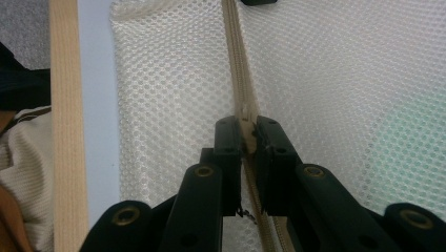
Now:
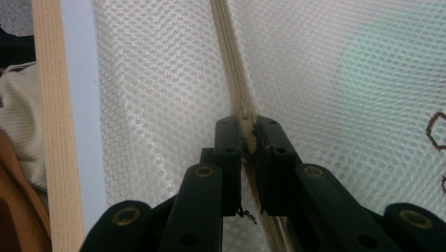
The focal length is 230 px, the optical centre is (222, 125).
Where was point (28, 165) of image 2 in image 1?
[34, 228]
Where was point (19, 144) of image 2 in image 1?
[26, 204]
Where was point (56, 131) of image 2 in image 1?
[68, 207]
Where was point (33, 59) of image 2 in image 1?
[44, 99]
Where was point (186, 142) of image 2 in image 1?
hidden
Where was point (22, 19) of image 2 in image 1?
[34, 36]
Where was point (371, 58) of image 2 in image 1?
[404, 143]
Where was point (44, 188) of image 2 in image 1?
out of view
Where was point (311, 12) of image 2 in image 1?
[340, 88]
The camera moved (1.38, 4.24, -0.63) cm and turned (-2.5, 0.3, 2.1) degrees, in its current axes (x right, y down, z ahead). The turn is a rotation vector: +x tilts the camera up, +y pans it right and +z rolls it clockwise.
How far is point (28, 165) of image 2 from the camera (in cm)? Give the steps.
Same point in image 1: (34, 228)
Lens distortion: small
Corrected for the turn = (34, 228) rotated by (2.5, -0.3, -2.1) degrees = (39, 223)
Disparity in y = 223 − 165 = 58 px
Pixels from centre = 223 − 125 = 98 px
Depth = (focal length × move down − pixels from centre × move ahead) ÷ disparity = (230 × 4.24 − 98 × (-0.63)) ÷ 58 = (975.2 − (-61.74)) ÷ 58 = 1036.94 ÷ 58 = 17.9 cm
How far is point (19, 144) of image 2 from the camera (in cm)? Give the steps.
Same point in image 1: (26, 204)
Lens distortion: small
Corrected for the turn = (26, 204) rotated by (2.5, -0.3, -2.1) degrees = (30, 200)
Disparity in y = 200 − 144 = 56 px
Pixels from centre = 200 − 125 = 75 px
Depth = (focal length × move down − pixels from centre × move ahead) ÷ disparity = (230 × 4.24 − 75 × (-0.63)) ÷ 56 = (975.2 − (-47.25)) ÷ 56 = 1022.45 ÷ 56 = 18.3 cm
